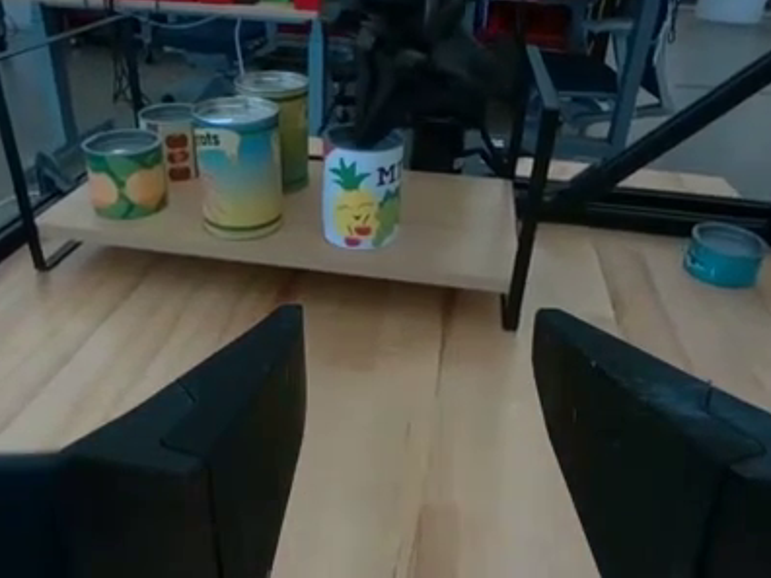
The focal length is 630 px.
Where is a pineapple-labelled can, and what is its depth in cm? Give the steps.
Pixel: (363, 195)
Edge pixels: (321, 187), (399, 191)
Span in pixels = √((399 - 321)² + (191 - 187)²) = 78 px
Real span ≈ 6.0 cm
Depth = focal length × real span / span in pixels = 630 × 6.0 / 78 = 48.5 cm
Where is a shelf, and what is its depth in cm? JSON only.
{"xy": [433, 238], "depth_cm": 52.9}
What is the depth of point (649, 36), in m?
2.263
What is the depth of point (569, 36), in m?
2.571
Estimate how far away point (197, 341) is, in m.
0.466
